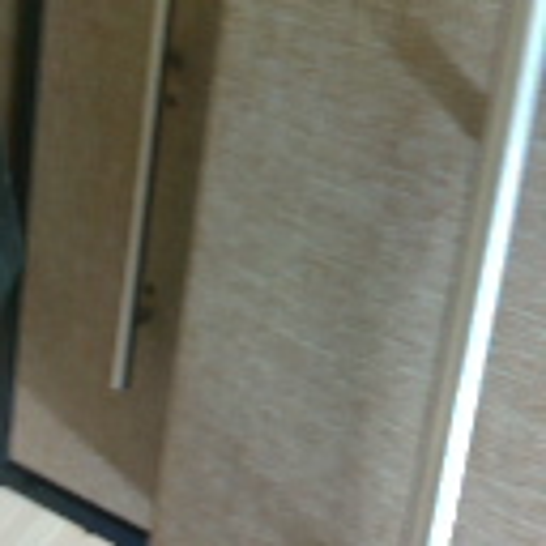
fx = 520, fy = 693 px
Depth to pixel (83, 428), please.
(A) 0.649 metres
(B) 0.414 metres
(B) 0.414 metres
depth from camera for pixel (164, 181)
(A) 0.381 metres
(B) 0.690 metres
(A) 0.381 metres
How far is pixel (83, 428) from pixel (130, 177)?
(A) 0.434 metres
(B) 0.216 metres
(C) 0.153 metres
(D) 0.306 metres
(C) 0.153 metres
